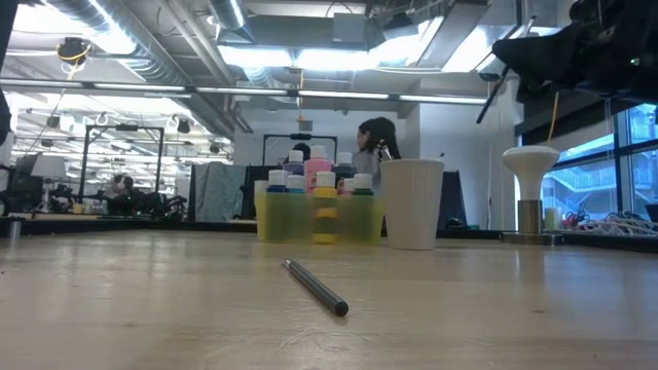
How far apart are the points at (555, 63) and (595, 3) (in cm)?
8.2
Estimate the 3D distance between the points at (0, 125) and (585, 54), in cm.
66.4
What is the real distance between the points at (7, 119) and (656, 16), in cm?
75.9
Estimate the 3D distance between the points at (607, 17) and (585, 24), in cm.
2.8
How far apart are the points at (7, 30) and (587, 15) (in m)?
0.68
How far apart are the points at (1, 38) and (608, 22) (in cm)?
68.9
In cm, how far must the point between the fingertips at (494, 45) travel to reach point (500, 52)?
1.2
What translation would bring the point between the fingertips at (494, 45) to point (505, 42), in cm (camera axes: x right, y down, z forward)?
0.9, 0.0, -0.9
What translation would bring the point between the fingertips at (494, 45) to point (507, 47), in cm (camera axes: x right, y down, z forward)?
1.0, 0.6, -1.0
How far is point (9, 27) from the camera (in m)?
0.41
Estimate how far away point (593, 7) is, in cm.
37.2
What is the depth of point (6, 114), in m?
0.40
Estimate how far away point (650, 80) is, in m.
0.36
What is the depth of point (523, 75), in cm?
40.2
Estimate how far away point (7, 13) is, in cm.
40.0
